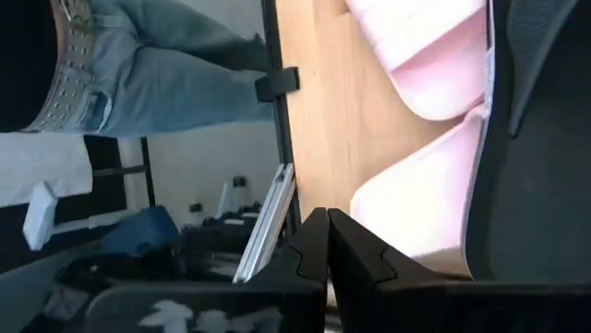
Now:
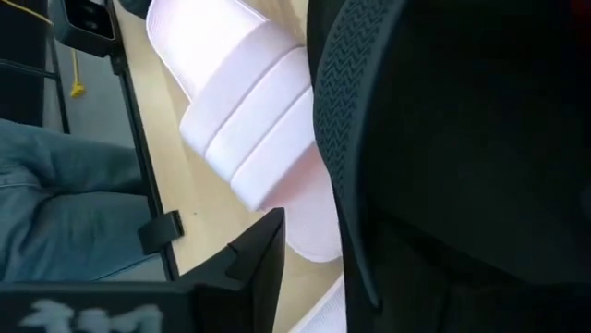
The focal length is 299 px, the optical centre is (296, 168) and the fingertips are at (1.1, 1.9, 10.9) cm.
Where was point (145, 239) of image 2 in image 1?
[261, 88]
